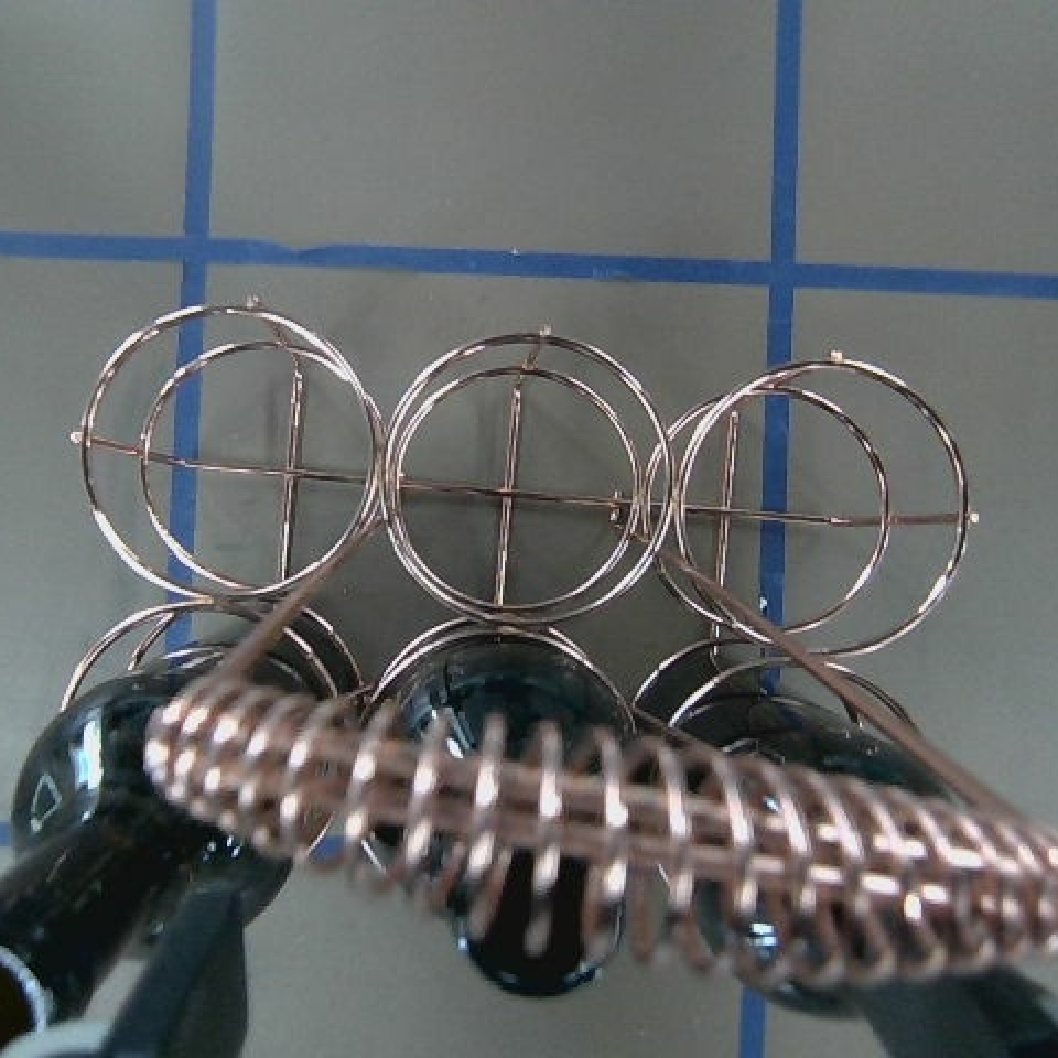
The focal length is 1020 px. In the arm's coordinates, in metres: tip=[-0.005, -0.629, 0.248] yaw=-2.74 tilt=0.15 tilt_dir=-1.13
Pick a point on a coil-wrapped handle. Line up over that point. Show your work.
Coil-wrapped handle: pixel (646, 849)
Where the gripper would land: (509, 706)
Offset right in the image ≈ 0.005 m
Offset up in the image ≈ 0.026 m, after correcting for the viewing angle (in raw pixels, the point is below the landing spot)
Image right, in the arm's axes = (cos(yaw), sin(yaw)) = (cos(-2.74), sin(-2.74)) = (-0.920, -0.391)
Image up, in the arm's axes = (-sin(yaw), cos(yaw)) = (0.391, -0.920)
Move = offset right × image right + offset up × image up = 0.005 × (-0.920, -0.391) + 0.026 × (0.391, -0.920) = (0.006, -0.026) m
Goal = tip + move = (-0.005, -0.629) + (0.006, -0.026) = (0.001, -0.655) m
Distance to move = √(0.006² + (-0.026)²) = 0.027 m
Already lined up (within 0.02 m)? 0.027 ≥ 0.02, so no
